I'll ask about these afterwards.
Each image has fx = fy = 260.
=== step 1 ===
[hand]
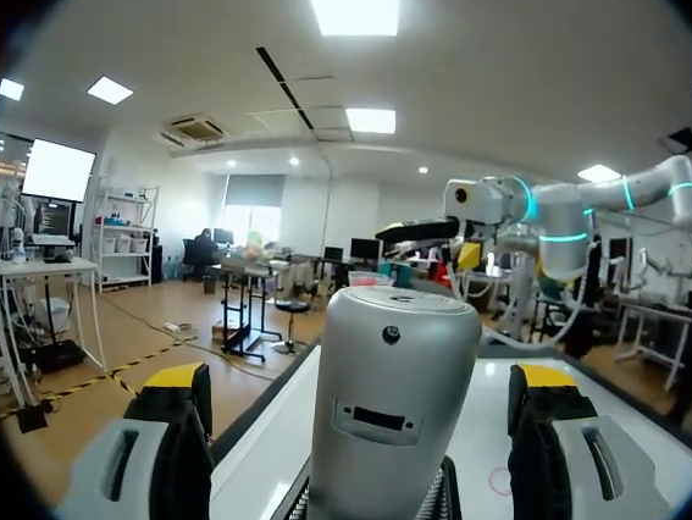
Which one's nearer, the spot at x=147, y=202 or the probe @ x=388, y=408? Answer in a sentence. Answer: Of the spot at x=147, y=202 and the probe @ x=388, y=408, nearest the camera position is the probe @ x=388, y=408.
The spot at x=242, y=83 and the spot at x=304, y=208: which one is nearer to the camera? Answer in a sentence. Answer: Depth-wise, of the spot at x=242, y=83 and the spot at x=304, y=208, the nearer is the spot at x=242, y=83.
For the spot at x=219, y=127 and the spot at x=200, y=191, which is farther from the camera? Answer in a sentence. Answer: Comparing the spot at x=219, y=127 with the spot at x=200, y=191, the object at greater depth is the spot at x=200, y=191.
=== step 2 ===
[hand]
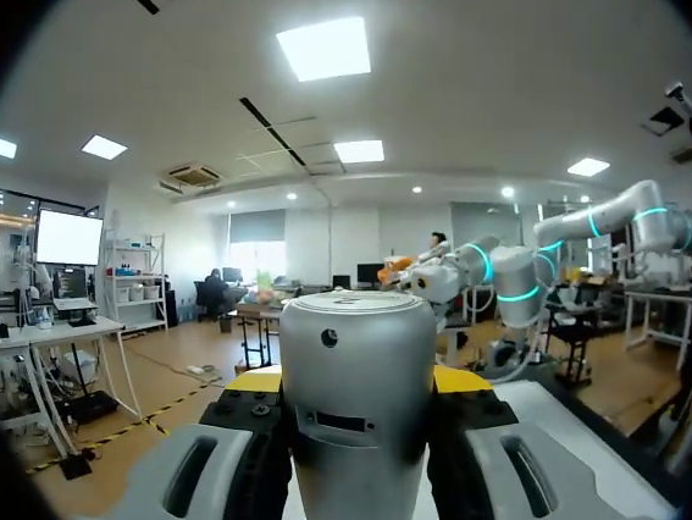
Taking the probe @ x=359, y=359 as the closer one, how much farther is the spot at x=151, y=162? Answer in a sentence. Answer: The spot at x=151, y=162 is more remote from the camera than the probe @ x=359, y=359 by 2.68 m.
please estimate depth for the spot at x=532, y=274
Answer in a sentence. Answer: From the viewpoint of this photo, the spot at x=532, y=274 is 0.44 m away.
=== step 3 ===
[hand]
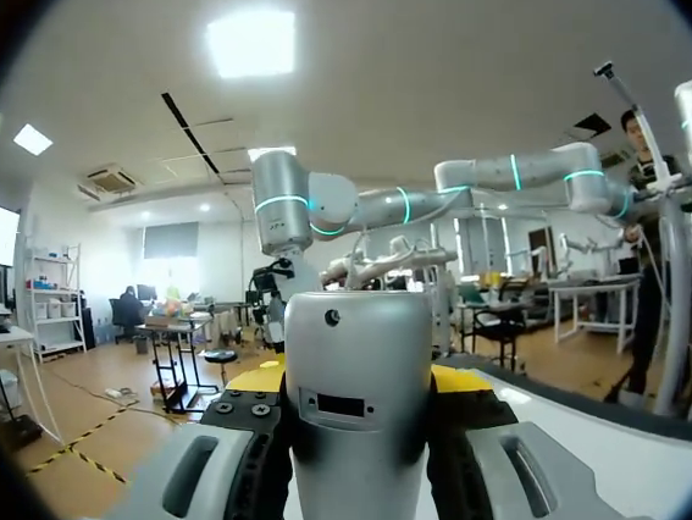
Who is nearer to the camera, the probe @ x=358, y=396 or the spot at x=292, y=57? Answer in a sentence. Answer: Comparing how far the probe @ x=358, y=396 and the spot at x=292, y=57 are from the camera, the nearer is the probe @ x=358, y=396.
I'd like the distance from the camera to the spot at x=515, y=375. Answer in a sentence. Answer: From where the picture was taken, the spot at x=515, y=375 is about 0.46 m away.
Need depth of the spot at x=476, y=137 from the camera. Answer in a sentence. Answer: The z-distance from the camera to the spot at x=476, y=137 is 2.59 m.
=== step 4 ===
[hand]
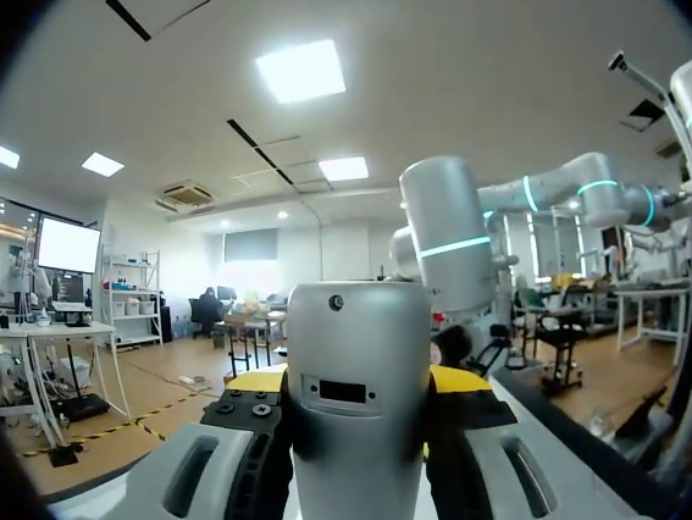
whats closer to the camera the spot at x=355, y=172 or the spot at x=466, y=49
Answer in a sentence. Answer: When the spot at x=355, y=172 and the spot at x=466, y=49 are compared by distance to the camera, the closer is the spot at x=466, y=49.
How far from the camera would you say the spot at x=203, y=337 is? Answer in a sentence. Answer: Along the camera's viewing axis, the spot at x=203, y=337 is 4.83 m out.
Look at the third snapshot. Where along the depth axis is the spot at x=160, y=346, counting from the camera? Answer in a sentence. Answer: Seen from the camera, the spot at x=160, y=346 lies at a depth of 3.36 m.
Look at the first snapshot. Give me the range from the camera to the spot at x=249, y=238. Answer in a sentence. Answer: The z-distance from the camera to the spot at x=249, y=238 is 2.09 m.
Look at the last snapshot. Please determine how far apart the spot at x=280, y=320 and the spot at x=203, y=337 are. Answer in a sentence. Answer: The spot at x=203, y=337 lies at a distance from the spot at x=280, y=320 of about 3.56 m.
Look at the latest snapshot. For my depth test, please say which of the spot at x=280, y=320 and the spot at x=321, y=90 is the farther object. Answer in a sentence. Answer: Of the two, the spot at x=280, y=320 and the spot at x=321, y=90, the farther is the spot at x=280, y=320.
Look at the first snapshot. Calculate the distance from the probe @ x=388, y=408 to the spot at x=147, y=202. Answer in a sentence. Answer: From the probe @ x=388, y=408 to the spot at x=147, y=202 it is 5.08 m.
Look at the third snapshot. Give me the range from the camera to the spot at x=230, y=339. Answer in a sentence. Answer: Measured from the camera, the spot at x=230, y=339 is 3.34 m away.
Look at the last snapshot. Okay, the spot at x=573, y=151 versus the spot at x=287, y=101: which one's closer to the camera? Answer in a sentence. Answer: Weighing the spot at x=573, y=151 against the spot at x=287, y=101 for camera distance, the nearer is the spot at x=287, y=101.
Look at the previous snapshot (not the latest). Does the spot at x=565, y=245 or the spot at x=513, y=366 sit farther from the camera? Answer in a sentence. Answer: Comparing how far the spot at x=565, y=245 and the spot at x=513, y=366 are from the camera, the farther is the spot at x=565, y=245.
